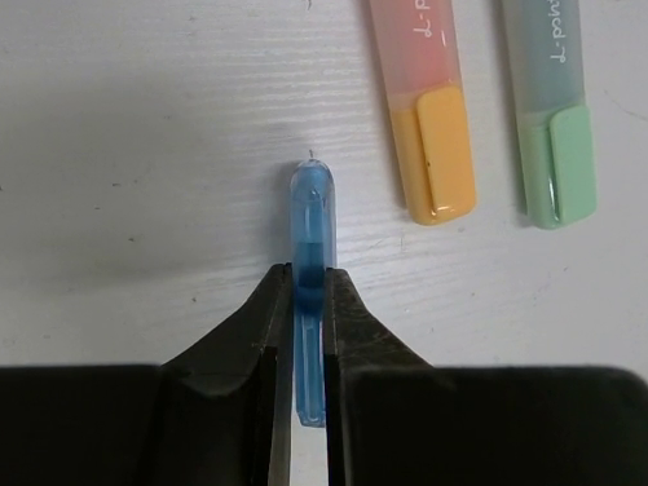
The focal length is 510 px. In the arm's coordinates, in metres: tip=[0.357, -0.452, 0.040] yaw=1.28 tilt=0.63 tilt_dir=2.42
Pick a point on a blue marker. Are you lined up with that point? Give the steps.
Blue marker: pixel (311, 188)
Spot straight below the gripper: (298, 252)
Offset right in the image ~ 0.002 m
Offset up in the image ~ 0.026 m
Image right, in the arm's axes = (cos(yaw), sin(yaw)) = (cos(1.28), sin(1.28)) = (0.287, 0.958)
Image up, in the arm's axes = (-sin(yaw), cos(yaw)) = (-0.958, 0.287)
Move = offset right * image right + offset up * image up = 0.002 * (0.287, 0.958) + 0.026 * (-0.958, 0.287) = (-0.024, 0.009) m
New position = tip + move = (0.357, -0.452) + (-0.024, 0.009) = (0.333, -0.443) m
Length of the move = sqrt((-0.024)**2 + 0.009**2) = 0.026 m
Lined up (within 0.02 m)? 0.026 >= 0.02, so no
